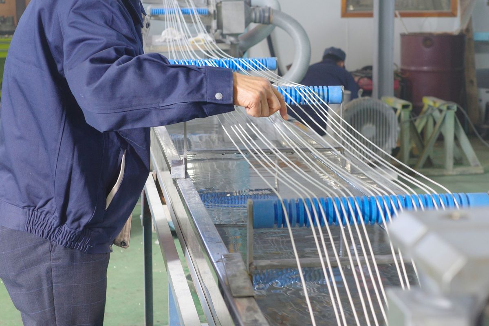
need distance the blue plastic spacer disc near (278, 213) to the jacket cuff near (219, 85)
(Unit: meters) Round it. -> About 0.4 m.
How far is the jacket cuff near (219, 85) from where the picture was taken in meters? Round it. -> About 2.3 m.
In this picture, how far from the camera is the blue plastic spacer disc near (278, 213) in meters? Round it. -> About 2.3 m.
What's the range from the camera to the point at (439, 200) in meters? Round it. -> About 2.4 m.
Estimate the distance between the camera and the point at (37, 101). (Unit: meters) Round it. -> About 2.5 m.
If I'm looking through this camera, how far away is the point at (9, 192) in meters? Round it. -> About 2.6 m.
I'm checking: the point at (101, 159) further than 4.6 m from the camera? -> Nope.
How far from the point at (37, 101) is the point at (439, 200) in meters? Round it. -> About 1.3 m.
